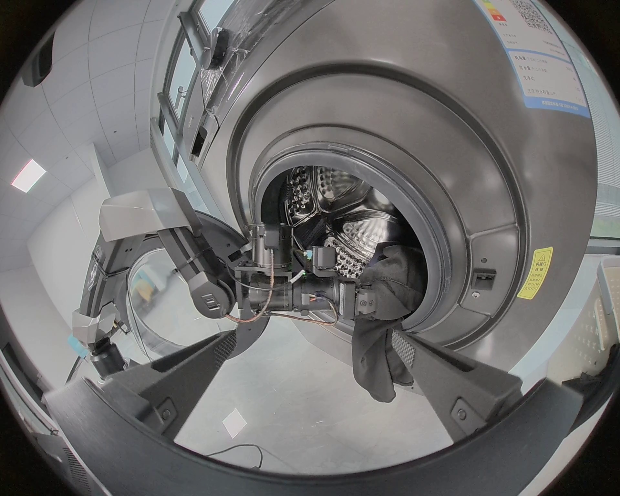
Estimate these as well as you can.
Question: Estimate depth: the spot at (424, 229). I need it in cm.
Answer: 12.6 cm

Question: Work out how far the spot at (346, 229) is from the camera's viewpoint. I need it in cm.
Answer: 57.4 cm

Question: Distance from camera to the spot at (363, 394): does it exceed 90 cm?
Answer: no

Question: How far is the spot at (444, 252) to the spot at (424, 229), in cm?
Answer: 2.9 cm

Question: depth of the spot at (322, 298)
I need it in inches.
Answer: 8.1 in

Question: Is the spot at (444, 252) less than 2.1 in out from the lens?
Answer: no

